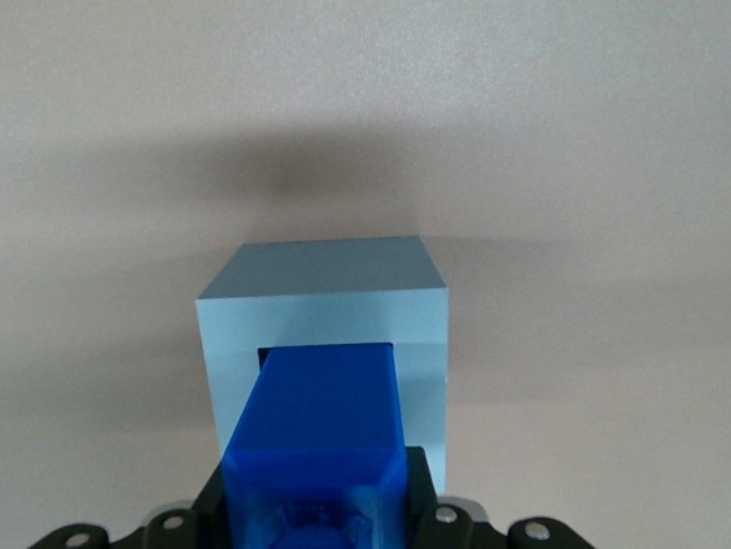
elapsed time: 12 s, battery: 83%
1. Estimate depth: the surface at (471, 39). In cm, please. Answer in a sentence.
The camera sees the surface at (471, 39) at a depth of 23 cm.
2. Please tell me whether the surface at (8, 316) or the pale cube at (324, 316) is farther from the camera. Answer in a sentence.
Of the pair the surface at (8, 316) and the pale cube at (324, 316), the one farther out is the surface at (8, 316).
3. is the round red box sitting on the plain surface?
the box on the surface is actually square-edged and light blue, not round and red.
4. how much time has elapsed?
12 seconds
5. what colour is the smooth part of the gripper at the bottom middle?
it's a deep bright blue.
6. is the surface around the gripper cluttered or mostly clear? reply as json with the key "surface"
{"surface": "mostly clear"}
